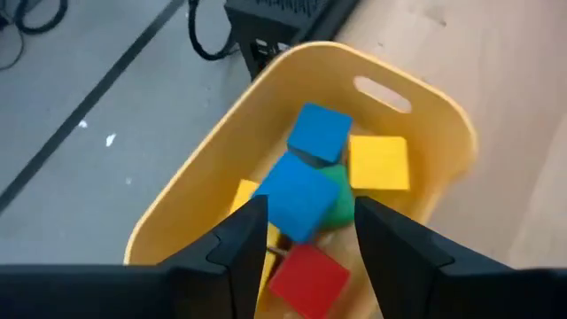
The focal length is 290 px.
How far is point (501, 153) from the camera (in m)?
0.17
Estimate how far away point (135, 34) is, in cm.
133.9
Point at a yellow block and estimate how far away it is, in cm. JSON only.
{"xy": [378, 171], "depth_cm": 14.5}
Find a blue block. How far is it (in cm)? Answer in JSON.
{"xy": [302, 193], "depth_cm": 11.9}
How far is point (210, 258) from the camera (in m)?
0.06
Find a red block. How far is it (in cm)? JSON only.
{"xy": [307, 283], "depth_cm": 13.1}
